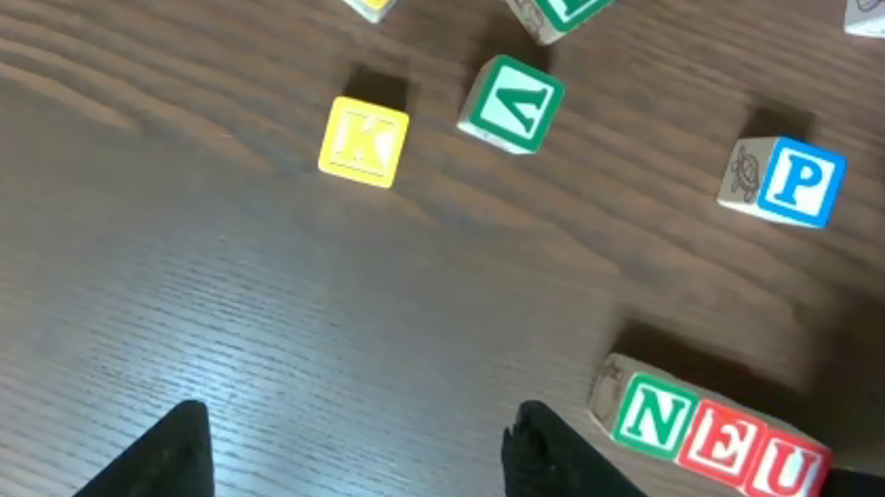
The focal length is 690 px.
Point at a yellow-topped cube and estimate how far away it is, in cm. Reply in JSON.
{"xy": [365, 127], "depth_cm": 26.8}
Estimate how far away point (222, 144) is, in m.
0.298
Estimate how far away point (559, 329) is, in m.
0.304
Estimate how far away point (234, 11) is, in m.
0.295
